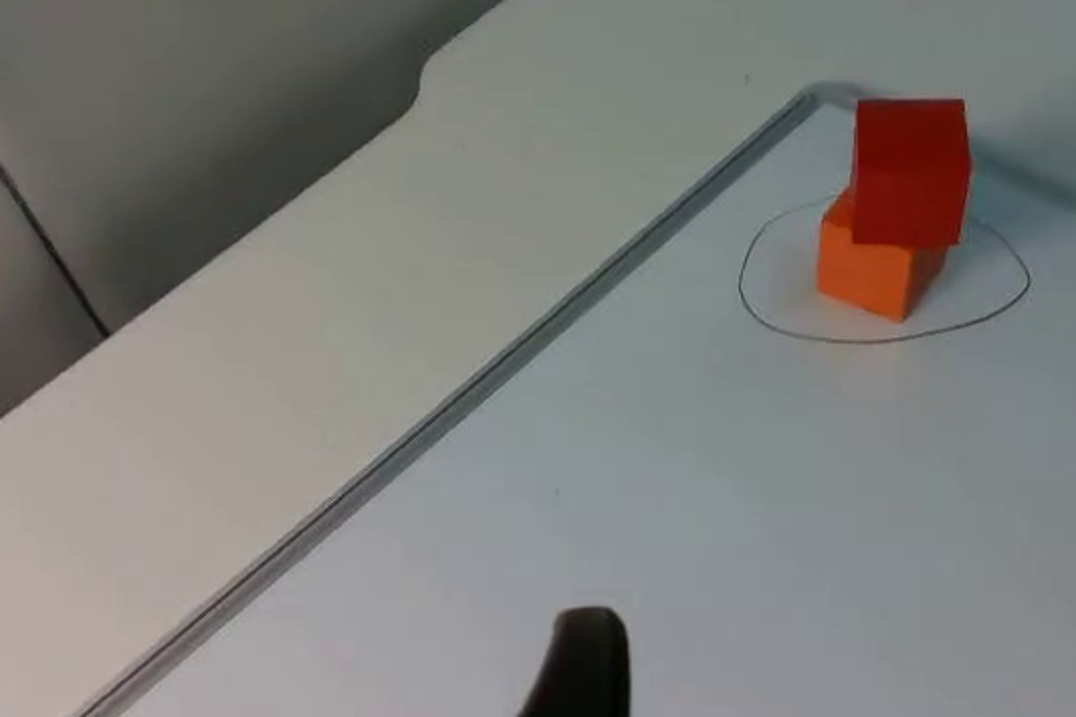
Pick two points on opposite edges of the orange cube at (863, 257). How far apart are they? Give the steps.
True size ≈ 6.2 cm
Edges: (821, 233), (923, 293)
Apparent size = √((923 − 821)² + (293 − 233)²) = 118 px
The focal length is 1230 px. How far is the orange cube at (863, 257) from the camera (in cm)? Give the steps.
Distance from the camera = focal length × true size ÷ apparent size = 1230 × 6.2 ÷ 118 = 64.6 cm
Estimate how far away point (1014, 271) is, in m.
0.658
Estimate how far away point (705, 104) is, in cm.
78.6
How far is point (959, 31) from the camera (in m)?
0.800
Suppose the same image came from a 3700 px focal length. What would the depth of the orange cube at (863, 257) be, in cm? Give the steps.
Distance from the camera = focal length × true size ÷ apparent size = 3700 × 6.2 ÷ 118 = 194.4 cm
